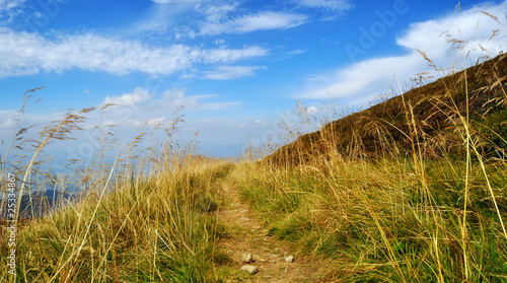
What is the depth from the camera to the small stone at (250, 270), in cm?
274.2
